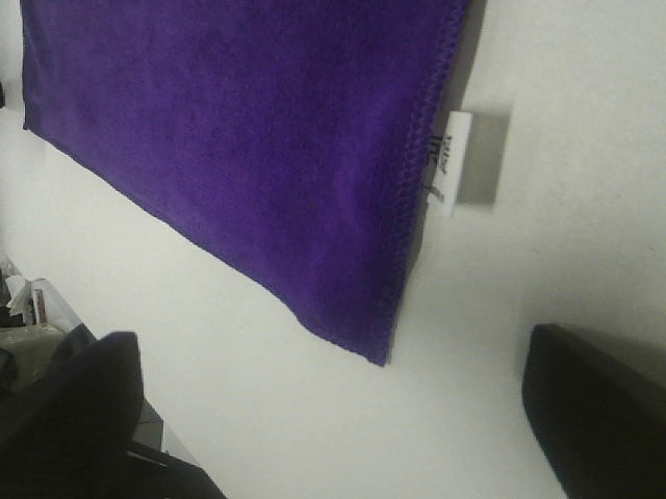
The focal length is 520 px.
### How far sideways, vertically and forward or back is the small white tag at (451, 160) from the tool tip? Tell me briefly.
It needs 3.0 centimeters right, 4.2 centimeters up and 2.8 centimeters forward.

